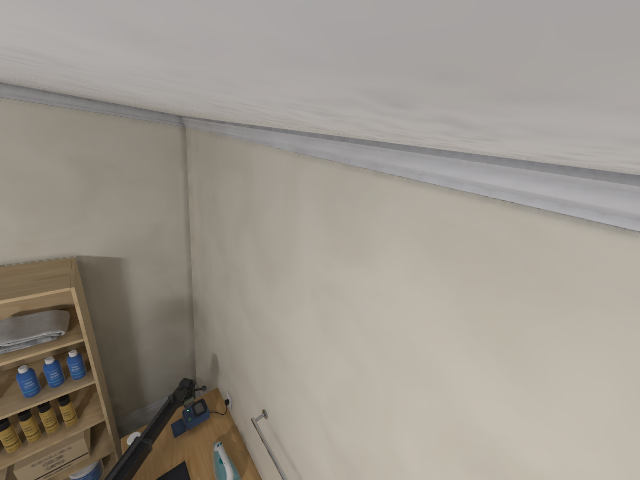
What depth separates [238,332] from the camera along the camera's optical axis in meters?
1.396

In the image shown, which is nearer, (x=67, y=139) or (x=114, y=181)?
(x=67, y=139)

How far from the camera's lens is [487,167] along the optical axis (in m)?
0.389

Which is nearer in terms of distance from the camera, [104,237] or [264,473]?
[264,473]

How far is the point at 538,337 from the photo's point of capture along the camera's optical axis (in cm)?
38.8

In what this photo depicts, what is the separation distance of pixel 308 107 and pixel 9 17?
0.156 metres

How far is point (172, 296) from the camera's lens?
1.994 meters

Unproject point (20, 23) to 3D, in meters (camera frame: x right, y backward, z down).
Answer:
(-0.127, -0.102, -0.092)

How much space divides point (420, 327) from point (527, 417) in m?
0.213

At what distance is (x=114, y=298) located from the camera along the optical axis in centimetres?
171.8

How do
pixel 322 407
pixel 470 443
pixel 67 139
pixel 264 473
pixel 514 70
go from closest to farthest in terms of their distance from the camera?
pixel 514 70
pixel 470 443
pixel 322 407
pixel 67 139
pixel 264 473

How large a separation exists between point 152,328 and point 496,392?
235.2 cm

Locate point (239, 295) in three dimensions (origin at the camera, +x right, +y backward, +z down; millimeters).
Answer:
(-440, -1308, 304)

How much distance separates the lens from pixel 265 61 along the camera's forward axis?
95mm

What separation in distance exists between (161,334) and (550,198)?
2.563m

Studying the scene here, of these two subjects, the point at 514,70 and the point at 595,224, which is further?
the point at 595,224

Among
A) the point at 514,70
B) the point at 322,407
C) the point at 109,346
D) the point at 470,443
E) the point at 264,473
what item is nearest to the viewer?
the point at 514,70

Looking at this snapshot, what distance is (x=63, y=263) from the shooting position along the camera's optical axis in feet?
4.560

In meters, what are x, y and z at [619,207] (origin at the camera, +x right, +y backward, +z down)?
(0.375, -0.300, -0.041)

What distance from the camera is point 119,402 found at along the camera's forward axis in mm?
2040

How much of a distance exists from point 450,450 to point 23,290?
6.031 feet

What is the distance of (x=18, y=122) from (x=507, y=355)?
209.1 cm

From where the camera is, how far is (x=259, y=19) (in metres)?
0.061
